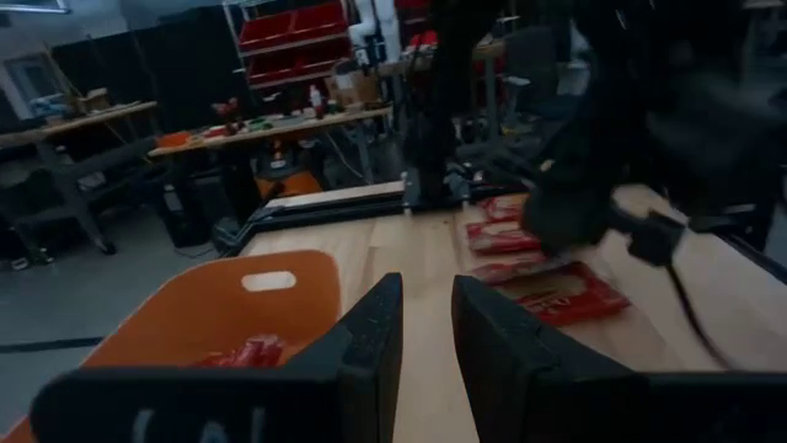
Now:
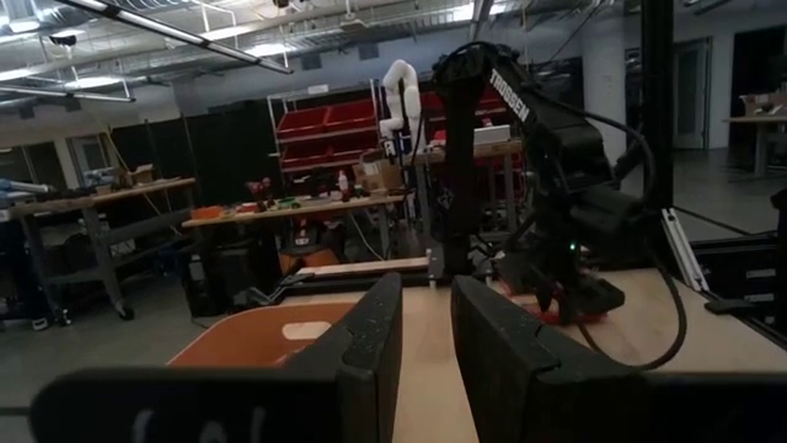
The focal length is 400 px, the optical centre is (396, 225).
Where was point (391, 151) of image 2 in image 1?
[364, 61]
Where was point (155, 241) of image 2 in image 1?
[125, 172]
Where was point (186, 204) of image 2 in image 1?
[151, 131]
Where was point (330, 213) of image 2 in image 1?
[304, 132]
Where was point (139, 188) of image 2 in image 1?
[95, 116]
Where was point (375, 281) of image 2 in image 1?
[348, 211]
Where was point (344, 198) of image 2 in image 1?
[319, 116]
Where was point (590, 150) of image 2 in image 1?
moved
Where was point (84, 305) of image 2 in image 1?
[63, 242]
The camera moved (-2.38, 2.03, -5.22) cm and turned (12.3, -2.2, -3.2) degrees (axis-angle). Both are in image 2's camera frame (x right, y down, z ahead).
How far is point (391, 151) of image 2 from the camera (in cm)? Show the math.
In image 1: (364, 61)
Lens distortion: small
Without the rotation = (364, 61) rotated by (-12.3, 2.2, 3.2) degrees = (387, 154)
Shift in x = 387 - 391 = -4 px, too small to triangulate
Depth ≈ 277.3 cm
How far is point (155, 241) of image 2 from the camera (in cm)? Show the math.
In image 1: (125, 172)
Lens distortion: small
Without the rotation = (125, 172) rotated by (-12.3, 2.2, 3.2) degrees = (150, 244)
Shift in x = 150 - 155 = -5 px, too small to triangulate
Depth ≈ 372.7 cm
